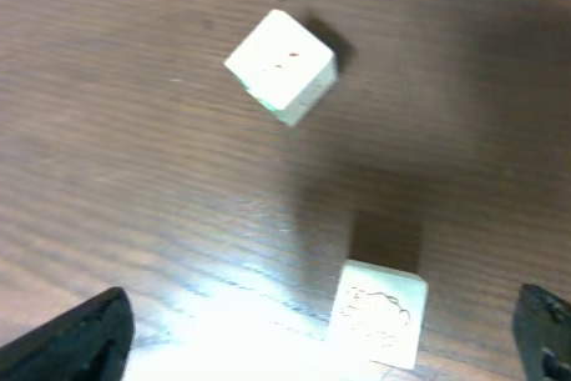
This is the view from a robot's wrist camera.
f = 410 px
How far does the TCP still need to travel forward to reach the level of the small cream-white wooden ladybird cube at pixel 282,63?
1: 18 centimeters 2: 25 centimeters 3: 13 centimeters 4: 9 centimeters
4
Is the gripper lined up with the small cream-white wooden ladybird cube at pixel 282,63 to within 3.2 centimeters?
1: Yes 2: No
2
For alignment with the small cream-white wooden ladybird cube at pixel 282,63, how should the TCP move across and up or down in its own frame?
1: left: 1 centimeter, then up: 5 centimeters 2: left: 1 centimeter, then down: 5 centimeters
1
